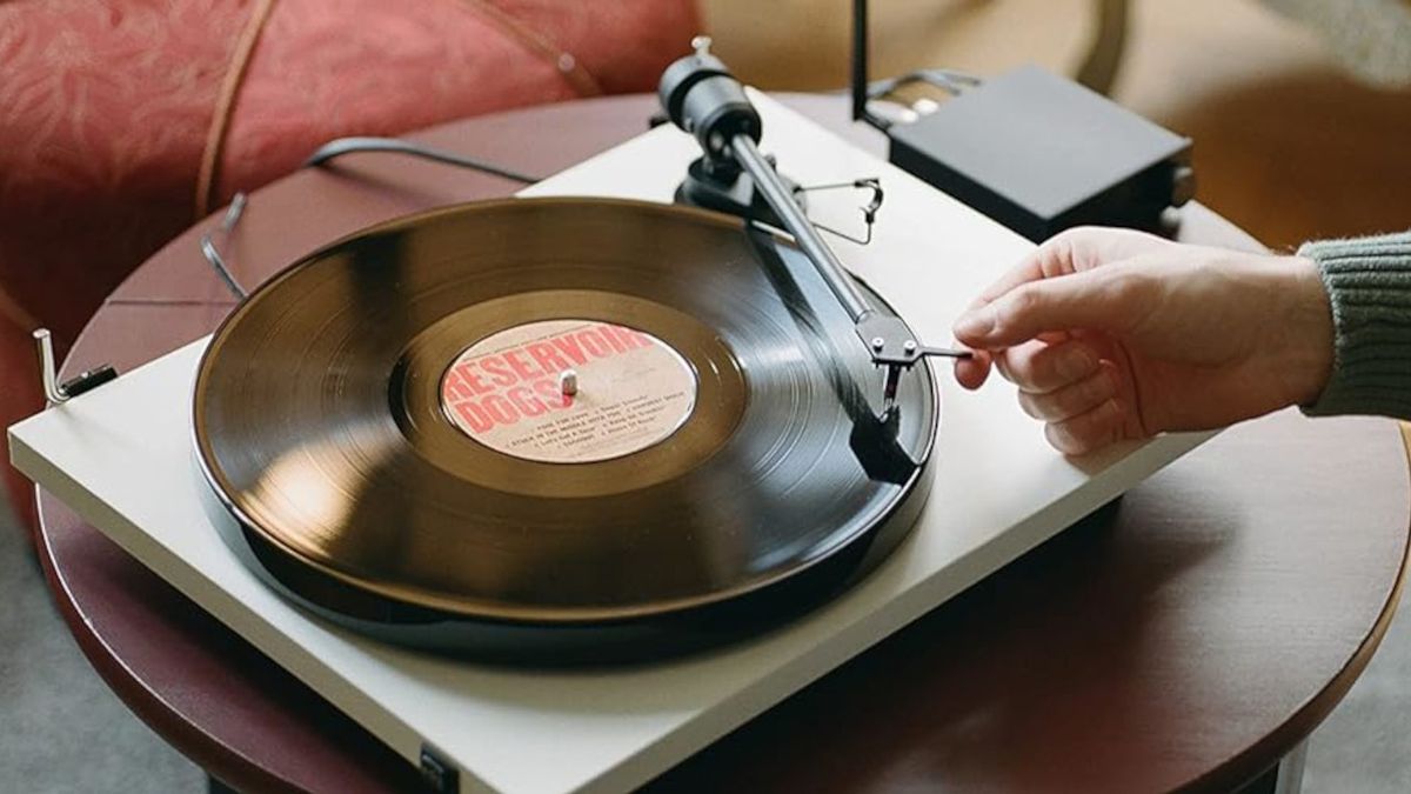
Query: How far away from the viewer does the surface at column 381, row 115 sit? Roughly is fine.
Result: 1.6 m
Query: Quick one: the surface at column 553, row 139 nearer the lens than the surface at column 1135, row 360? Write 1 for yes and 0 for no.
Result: 0
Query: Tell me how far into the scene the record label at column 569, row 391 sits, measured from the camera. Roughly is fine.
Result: 1.2 m
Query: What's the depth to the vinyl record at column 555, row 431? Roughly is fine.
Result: 1.2 m
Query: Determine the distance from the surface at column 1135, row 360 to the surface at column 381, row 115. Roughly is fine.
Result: 0.5 m
